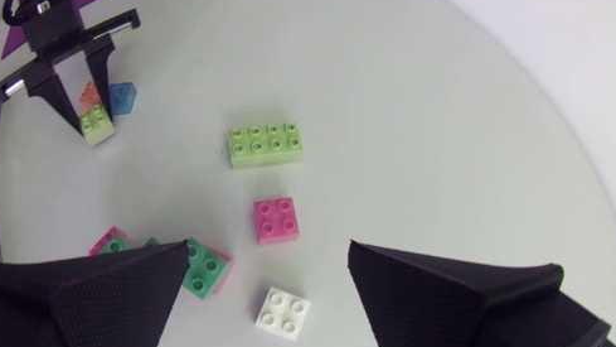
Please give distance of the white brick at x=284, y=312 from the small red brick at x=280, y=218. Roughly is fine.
7 cm
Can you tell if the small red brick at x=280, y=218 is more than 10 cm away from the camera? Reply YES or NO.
YES
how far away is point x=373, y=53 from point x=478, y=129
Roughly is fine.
17 cm
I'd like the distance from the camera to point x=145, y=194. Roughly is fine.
23 cm
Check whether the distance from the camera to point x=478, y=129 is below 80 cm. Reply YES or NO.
YES
